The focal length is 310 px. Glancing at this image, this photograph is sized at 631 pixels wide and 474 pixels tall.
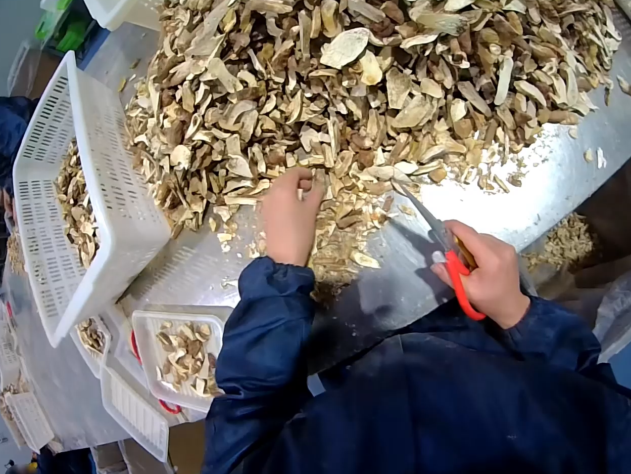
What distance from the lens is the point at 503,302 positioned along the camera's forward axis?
292mm

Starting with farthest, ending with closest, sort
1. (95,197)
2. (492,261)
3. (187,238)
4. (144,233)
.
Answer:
(187,238), (144,233), (95,197), (492,261)

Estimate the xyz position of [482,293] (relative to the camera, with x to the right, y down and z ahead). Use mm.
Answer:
(181, 61, 299)

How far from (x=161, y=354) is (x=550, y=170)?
0.782m

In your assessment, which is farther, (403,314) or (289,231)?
(403,314)

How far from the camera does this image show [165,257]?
560 mm

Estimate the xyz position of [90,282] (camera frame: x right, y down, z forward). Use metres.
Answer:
(-0.341, 0.067, 0.376)

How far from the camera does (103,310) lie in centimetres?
61.8

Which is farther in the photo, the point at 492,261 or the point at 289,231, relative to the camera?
the point at 289,231

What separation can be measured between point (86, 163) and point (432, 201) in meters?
0.506

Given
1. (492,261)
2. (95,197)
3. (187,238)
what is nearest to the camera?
(492,261)

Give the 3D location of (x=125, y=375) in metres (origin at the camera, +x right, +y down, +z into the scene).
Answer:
(-0.507, 0.364, 0.655)

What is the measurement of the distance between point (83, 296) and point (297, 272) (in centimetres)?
35.6

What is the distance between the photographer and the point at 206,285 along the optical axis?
20.47 inches

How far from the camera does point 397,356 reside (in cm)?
28.4

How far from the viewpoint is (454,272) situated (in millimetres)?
308

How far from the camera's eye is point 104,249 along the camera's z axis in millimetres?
354

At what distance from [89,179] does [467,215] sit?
0.534m

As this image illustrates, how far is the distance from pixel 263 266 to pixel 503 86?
0.367 meters

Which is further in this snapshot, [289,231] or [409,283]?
[409,283]

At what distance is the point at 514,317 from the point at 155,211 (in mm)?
593

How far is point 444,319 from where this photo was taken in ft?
1.394

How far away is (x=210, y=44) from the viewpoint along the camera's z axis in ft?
1.033
